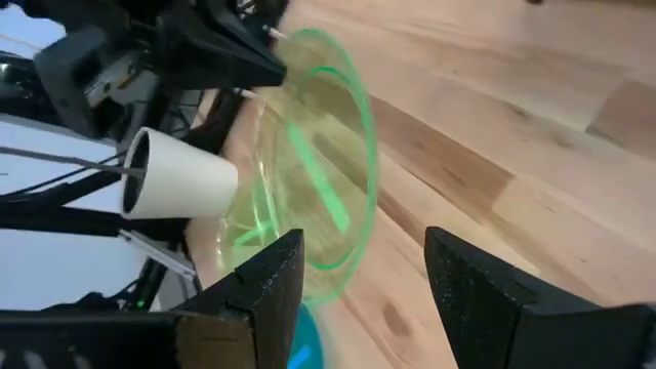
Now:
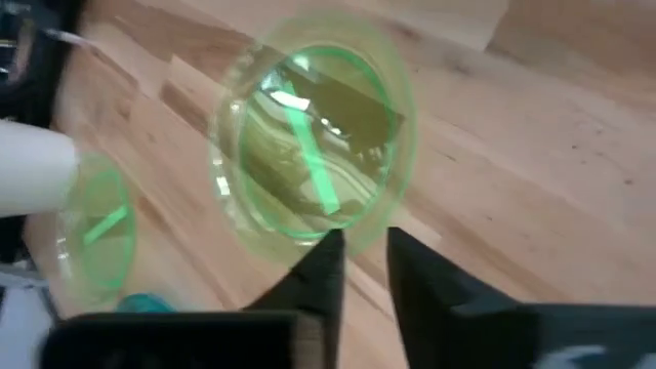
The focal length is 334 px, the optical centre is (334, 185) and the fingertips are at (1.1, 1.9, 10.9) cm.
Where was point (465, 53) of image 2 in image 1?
[569, 133]
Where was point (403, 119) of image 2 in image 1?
[512, 176]
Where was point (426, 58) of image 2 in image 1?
[534, 133]
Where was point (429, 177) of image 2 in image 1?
[531, 223]
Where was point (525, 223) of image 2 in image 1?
[615, 268]
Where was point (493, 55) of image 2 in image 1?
[593, 136]
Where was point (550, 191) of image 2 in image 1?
[641, 245]
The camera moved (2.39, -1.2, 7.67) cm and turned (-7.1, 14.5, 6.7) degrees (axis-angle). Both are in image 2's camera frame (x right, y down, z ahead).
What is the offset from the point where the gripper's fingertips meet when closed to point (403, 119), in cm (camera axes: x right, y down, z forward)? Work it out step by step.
Same point in image 1: (512, 176)
Lens distortion: small
With the camera's turn undone = (512, 176) rotated by (7.1, -14.5, -6.7) degrees = (412, 122)
Parallax in x = 412 - 403 = 9 px, too small to triangulate
Depth: about 18.5 cm
Right of the camera = (x - centre x) * depth / focal length = (403 - 334) * 18.5 / 334 = 3.8 cm
Down from the camera = (y - centre y) * depth / focal length = (119 - 185) * 18.5 / 334 = -3.7 cm
Offset = (right, down, depth) - fingertips = (3.8, -3.7, 18.5) - (1.1, 1.9, 10.9) = (2.7, -5.6, 7.6) cm
Between the fingers? no
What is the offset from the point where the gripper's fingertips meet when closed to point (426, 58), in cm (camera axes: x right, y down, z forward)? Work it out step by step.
Same point in image 1: (534, 133)
Lens distortion: small
With the camera's turn undone = (534, 133) rotated by (7.1, -14.5, -6.7) degrees = (428, 81)
Parallax in y = 81 - 58 = 23 px
Pixels from centre = 81 - 185 = -104 px
Depth = (focal length * move down - pixels from centre * move ahead) / parallax = (334 * (-1.2) - (-104) * 7.67) / 23 = (-400.8 - (-797.68)) / 23 = 396.88 / 23 = 17.3 cm
Right of the camera = (x - centre x) * depth / focal length = (426 - 334) * 17.3 / 334 = 4.8 cm
Down from the camera = (y - centre y) * depth / focal length = (58 - 185) * 17.3 / 334 = -6.6 cm
Offset = (right, down, depth) - fingertips = (4.8, -6.6, 17.3) - (1.1, 1.9, 10.9) = (3.7, -8.5, 6.4) cm
Between the fingers? no
